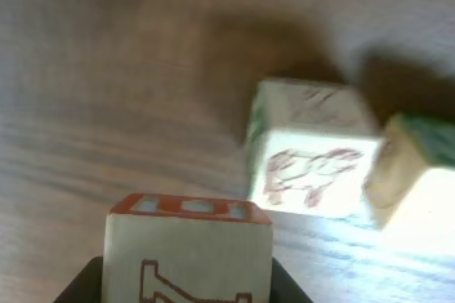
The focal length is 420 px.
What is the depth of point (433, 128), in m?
0.13
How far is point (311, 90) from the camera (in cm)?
12.9
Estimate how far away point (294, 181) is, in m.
0.12
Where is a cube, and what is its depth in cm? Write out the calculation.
Location: (188, 244)
Endpoints: (103, 276), (270, 276)
Apparent span = 270 − 103 = 167 px
Physical span ≈ 3.1 cm
Distance from the camera = focal length × physical span ÷ apparent span = 420 × 3.1 ÷ 167 = 7.8 cm
